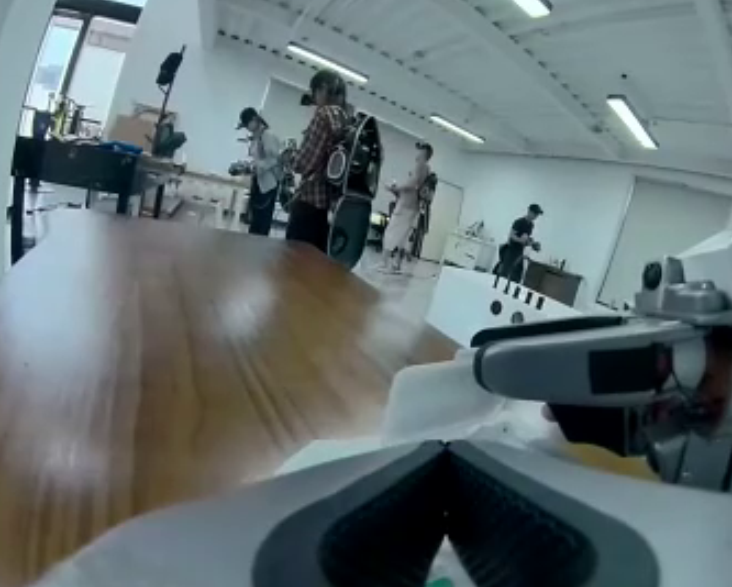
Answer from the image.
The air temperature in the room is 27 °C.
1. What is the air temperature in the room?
27 °C
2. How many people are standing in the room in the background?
There are four people.
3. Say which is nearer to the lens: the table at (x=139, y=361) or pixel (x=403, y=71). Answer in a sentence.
Out of the table at (x=139, y=361) and pixel (x=403, y=71), closest to the camera is the table at (x=139, y=361).
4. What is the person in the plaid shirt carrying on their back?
a large backpack
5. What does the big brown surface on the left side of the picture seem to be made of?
wood
